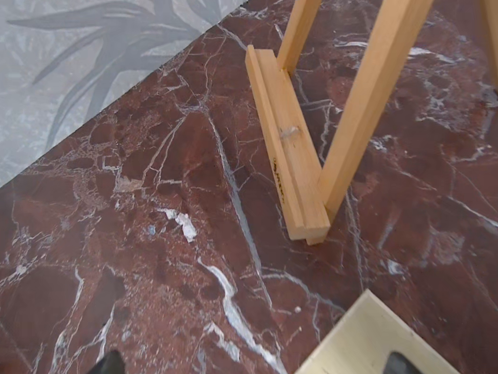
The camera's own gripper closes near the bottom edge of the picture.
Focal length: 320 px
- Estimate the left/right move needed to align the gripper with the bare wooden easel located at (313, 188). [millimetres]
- The sideways correction needed to align the end effector with the bare wooden easel located at (313, 188) is 44mm to the right.
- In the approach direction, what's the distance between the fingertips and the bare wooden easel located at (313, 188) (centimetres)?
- The approach-axis offset between the TCP and the bare wooden easel located at (313, 188) is 14.7cm.
